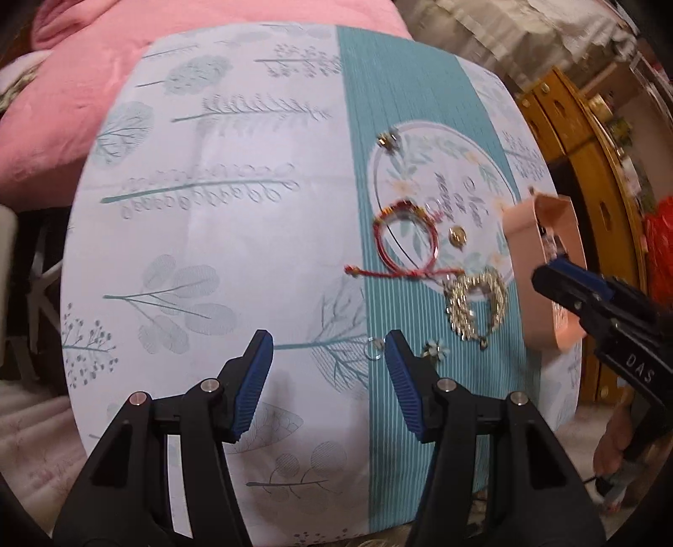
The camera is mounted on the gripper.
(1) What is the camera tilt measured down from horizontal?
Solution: 74 degrees.
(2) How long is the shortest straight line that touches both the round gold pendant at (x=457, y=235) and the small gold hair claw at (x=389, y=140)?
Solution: 3.6 inches.
